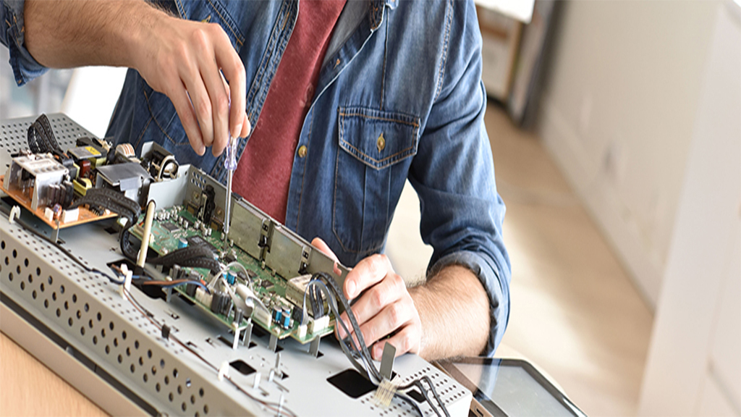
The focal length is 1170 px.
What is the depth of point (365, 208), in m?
1.615
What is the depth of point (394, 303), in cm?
121.9
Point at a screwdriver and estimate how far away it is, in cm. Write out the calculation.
Pixel: (229, 173)
Endpoints: (225, 250), (233, 137)
Span in the image = √((233 − 225)² + (250 − 137)²) = 113 px
Physical span ≈ 12.0 cm
Depth = focal length × physical span ÷ span in the image = 1170 × 12.0 ÷ 113 = 124.2 cm
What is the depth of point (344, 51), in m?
1.545
